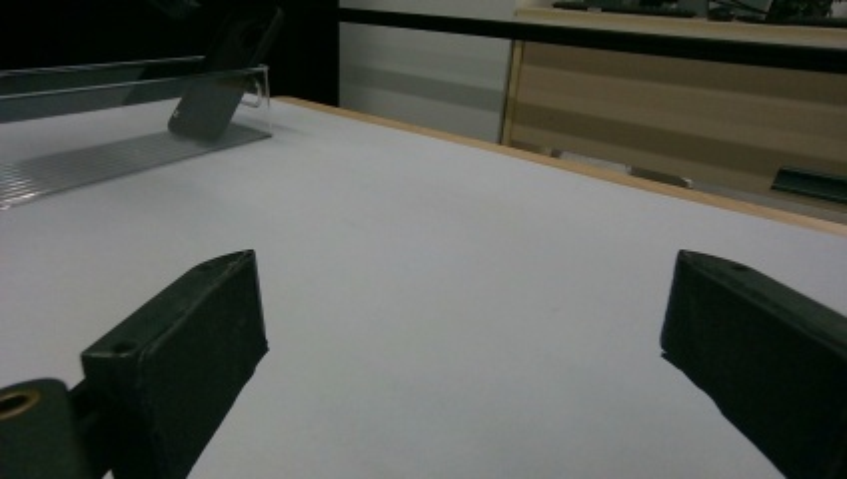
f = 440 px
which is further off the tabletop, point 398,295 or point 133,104 point 133,104
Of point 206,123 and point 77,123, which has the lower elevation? point 206,123
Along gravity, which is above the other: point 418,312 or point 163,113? point 163,113
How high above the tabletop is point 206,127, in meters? 0.025 meters
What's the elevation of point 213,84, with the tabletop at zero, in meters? 0.063 meters
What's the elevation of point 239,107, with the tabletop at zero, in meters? 0.036 meters
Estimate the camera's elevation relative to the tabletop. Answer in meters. 0.148 meters
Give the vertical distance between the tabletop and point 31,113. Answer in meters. 0.061 meters
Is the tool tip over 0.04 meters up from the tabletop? yes
